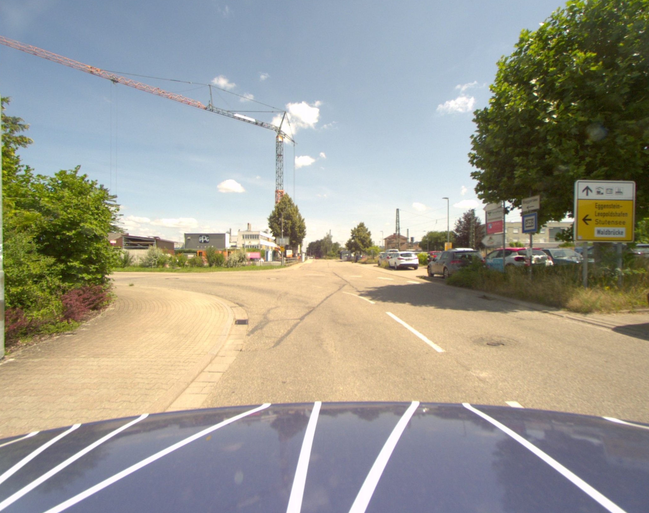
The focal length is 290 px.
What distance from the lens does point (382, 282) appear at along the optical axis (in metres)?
15.3

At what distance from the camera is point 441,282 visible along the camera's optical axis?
1323 centimetres

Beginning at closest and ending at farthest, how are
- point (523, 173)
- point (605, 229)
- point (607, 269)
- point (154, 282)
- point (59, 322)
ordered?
point (59, 322) → point (605, 229) → point (523, 173) → point (607, 269) → point (154, 282)

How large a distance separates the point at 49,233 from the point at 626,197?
13573 millimetres

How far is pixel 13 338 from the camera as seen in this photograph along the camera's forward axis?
4.46 metres

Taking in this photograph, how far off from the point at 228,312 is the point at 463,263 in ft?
33.8

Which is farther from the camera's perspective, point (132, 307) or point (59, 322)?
point (132, 307)

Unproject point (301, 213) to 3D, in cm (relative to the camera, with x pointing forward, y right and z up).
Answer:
(4797, -386, 706)

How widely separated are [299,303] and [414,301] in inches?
148

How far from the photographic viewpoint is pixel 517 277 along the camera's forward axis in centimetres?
937

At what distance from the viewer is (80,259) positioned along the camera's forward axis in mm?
6734

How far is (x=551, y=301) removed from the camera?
7.58m

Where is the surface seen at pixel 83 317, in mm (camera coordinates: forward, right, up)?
(6030, -5147, -1304)

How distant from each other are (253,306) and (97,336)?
424 cm

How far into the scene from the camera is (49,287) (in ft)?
19.7

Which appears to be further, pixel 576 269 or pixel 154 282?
pixel 154 282

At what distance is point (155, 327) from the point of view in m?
6.39

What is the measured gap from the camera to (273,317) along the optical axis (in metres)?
7.62

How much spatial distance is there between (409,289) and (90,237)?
36.0 ft

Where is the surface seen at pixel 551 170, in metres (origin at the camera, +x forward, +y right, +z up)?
(8.07, 6.22, 2.36)

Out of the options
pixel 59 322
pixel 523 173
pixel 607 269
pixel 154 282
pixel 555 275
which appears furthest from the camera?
pixel 154 282

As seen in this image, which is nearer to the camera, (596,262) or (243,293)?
(596,262)

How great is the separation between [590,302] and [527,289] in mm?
2118
